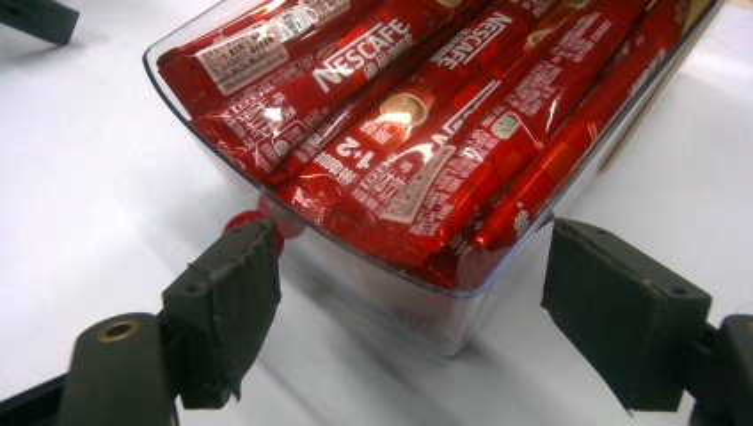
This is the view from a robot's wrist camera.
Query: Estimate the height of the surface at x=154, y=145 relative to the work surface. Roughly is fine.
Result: 0 cm
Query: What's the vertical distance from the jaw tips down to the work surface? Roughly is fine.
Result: 3 cm
